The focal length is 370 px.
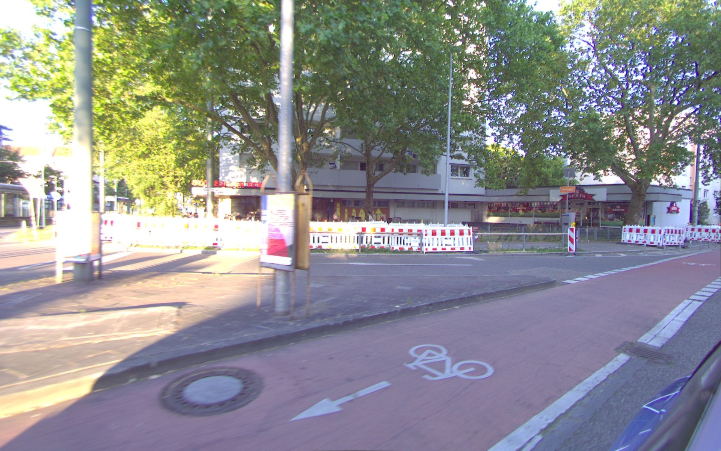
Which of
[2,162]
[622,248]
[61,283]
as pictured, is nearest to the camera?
[61,283]

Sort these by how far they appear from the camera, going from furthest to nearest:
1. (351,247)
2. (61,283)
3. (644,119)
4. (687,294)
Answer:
(644,119) → (351,247) → (687,294) → (61,283)

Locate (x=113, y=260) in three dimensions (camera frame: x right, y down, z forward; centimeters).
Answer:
(-696, 109, 1074)

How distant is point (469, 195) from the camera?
3589 centimetres

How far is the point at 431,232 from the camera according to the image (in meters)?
15.3

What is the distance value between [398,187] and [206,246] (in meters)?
23.6

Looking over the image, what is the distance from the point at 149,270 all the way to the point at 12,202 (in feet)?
120

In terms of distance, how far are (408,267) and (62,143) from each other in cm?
5333

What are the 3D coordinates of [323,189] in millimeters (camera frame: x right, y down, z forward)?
(-2760, -2563, 31839)

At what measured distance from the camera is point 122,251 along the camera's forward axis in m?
13.7

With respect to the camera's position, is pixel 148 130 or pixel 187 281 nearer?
pixel 187 281

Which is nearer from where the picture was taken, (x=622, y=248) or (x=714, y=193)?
(x=622, y=248)

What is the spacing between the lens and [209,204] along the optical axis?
21.5m

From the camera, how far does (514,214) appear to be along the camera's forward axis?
37.2 metres

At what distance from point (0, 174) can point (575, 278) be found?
319 ft

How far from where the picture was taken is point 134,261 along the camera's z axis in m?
10.8

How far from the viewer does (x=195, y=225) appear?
15.2 metres

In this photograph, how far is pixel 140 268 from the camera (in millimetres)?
9238

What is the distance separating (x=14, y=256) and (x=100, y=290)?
8326 millimetres

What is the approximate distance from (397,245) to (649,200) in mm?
28520

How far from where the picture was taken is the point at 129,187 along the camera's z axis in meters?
28.8

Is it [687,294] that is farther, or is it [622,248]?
[622,248]

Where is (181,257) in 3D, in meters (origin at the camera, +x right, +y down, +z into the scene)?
(-5.66, 1.13, 12.13)
